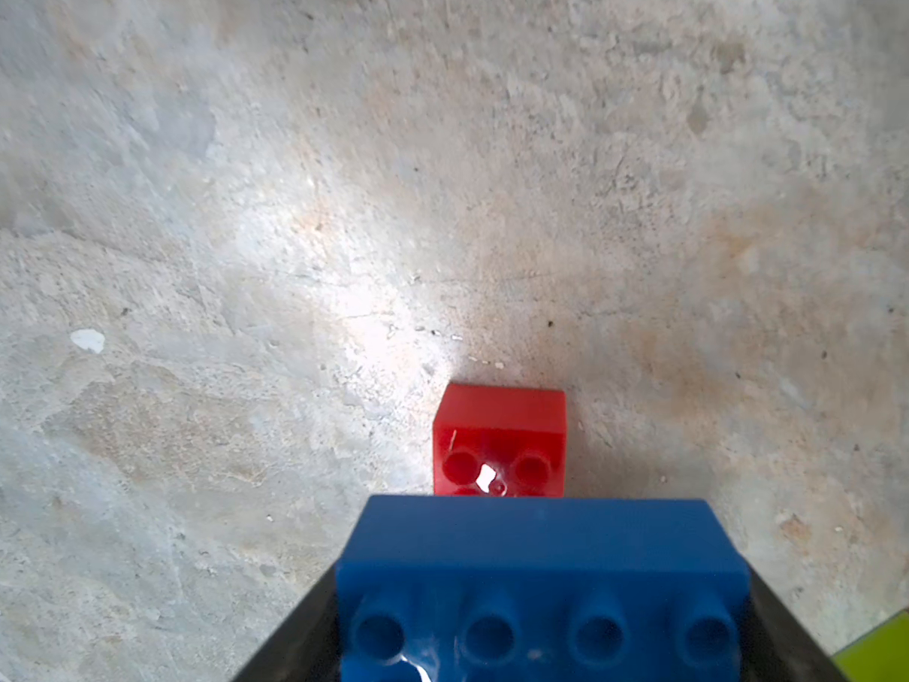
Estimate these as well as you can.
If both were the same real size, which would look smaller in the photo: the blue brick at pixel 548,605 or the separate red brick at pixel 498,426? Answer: the separate red brick
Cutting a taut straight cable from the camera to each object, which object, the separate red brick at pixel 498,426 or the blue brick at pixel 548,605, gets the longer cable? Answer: the separate red brick
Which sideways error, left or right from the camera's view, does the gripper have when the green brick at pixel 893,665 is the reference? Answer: left
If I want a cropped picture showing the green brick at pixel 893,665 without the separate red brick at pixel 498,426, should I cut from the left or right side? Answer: left
